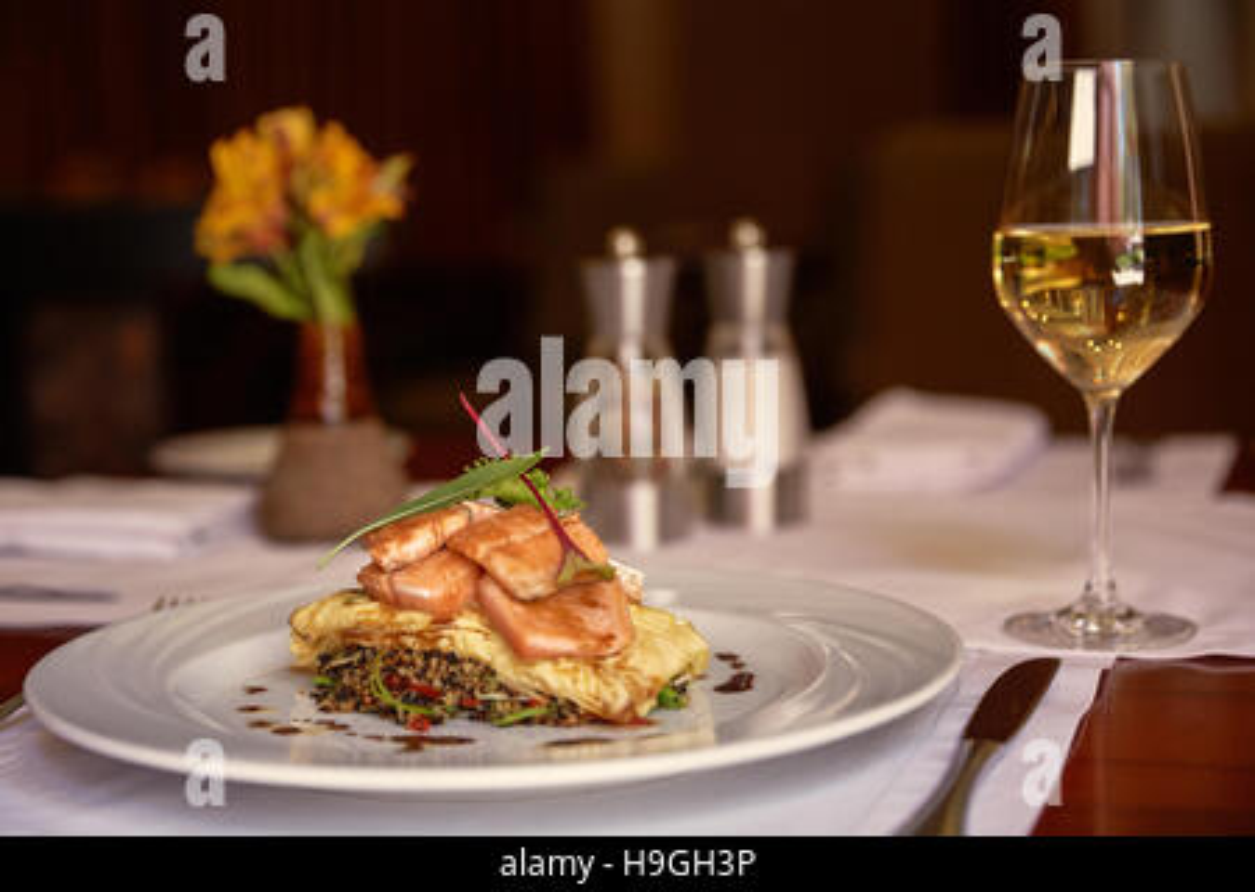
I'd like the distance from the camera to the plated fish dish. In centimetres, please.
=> ~83.7 cm
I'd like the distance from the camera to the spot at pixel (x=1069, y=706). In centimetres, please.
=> ~86.1 cm
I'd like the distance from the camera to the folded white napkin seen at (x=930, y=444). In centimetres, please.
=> ~139.0 cm
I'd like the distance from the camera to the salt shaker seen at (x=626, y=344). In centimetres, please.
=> ~120.1 cm
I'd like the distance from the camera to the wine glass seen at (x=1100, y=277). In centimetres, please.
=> ~94.8 cm
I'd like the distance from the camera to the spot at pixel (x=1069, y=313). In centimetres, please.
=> ~95.9 cm
